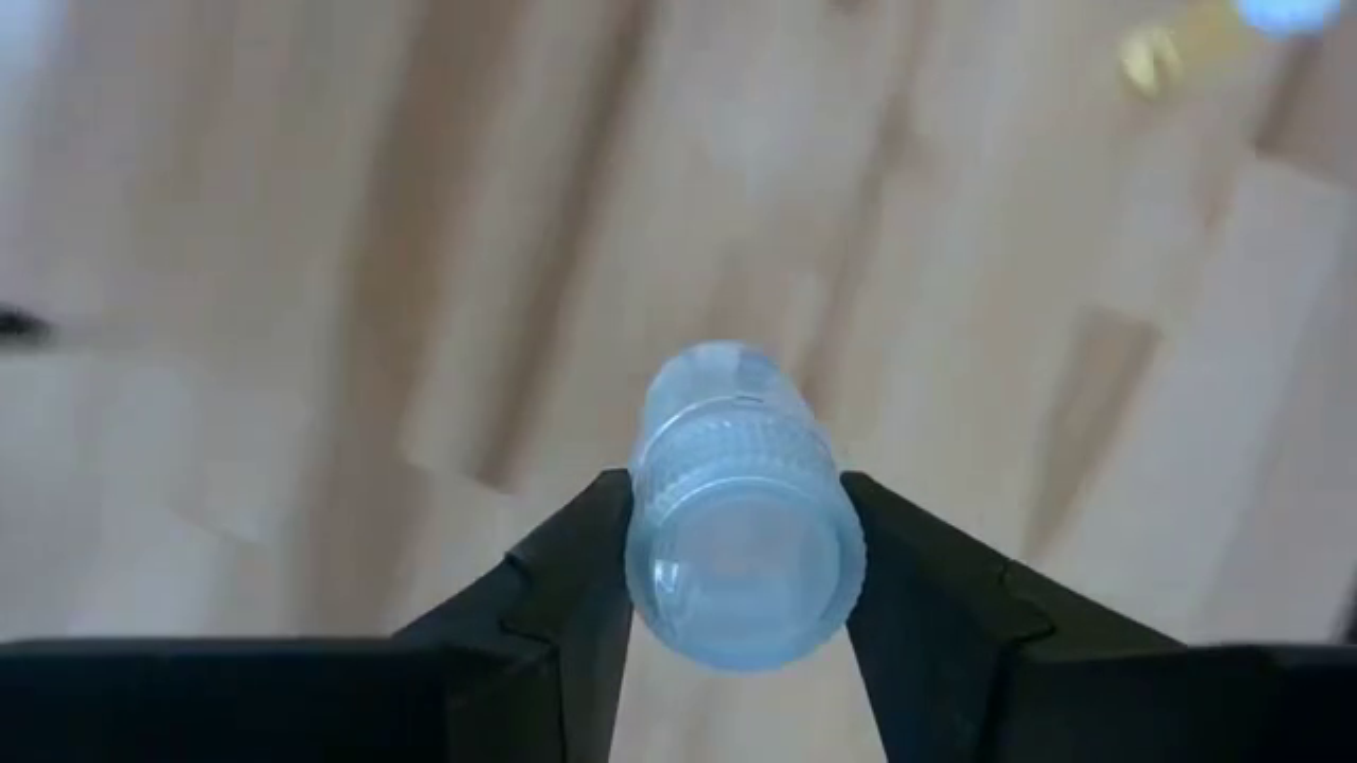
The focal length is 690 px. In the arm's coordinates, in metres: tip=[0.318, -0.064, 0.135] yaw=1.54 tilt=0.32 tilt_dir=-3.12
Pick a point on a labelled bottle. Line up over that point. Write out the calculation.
Labelled bottle: at (747, 554)
Going straight down, the gripper lands at: (746, 506)
Offset right in the picture ≈ -0.002 m
Offset up in the picture ≈ -0.001 m
Picture right, in the arm's axes = (cos(yaw), sin(yaw)) = (cos(1.54), sin(1.54)) = (0.031, 1.000)
Picture up, in the arm's axes = (-sin(yaw), cos(yaw)) = (-1.000, 0.031)
Move = offset right × picture right + offset up × picture up = -0.002 × (0.031, 1.000) + (-0.001) × (-1.000, 0.031) = (0.001, -0.002) m
Target = tip + move = (0.318, -0.064) + (0.001, -0.002) = (0.319, -0.066) m
Length of the move = √(0.001² + (-0.002)²) = 0.002 m
Lined up before moving (within 0.02 m)? 0.002 < 0.02, so yes
